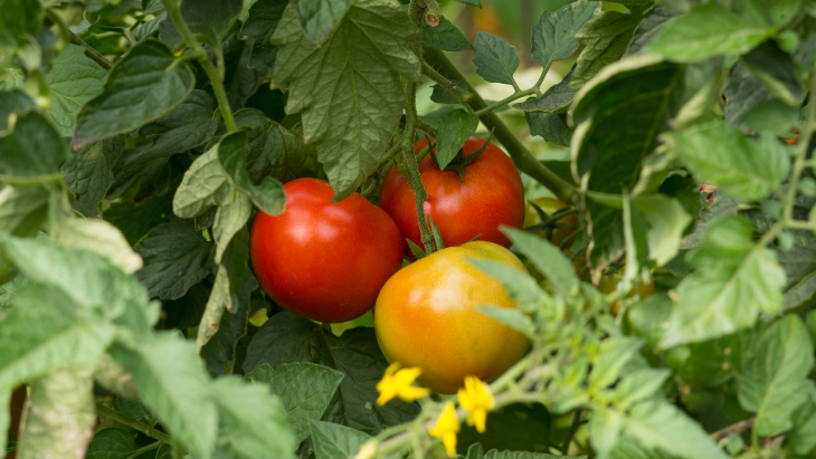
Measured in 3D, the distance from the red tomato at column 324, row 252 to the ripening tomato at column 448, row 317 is 74 mm.
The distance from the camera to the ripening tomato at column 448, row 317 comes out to 407 mm.
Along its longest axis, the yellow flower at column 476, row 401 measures 20 mm.
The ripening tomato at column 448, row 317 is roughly 72 mm across.
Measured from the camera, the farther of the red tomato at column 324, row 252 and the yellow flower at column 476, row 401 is the red tomato.
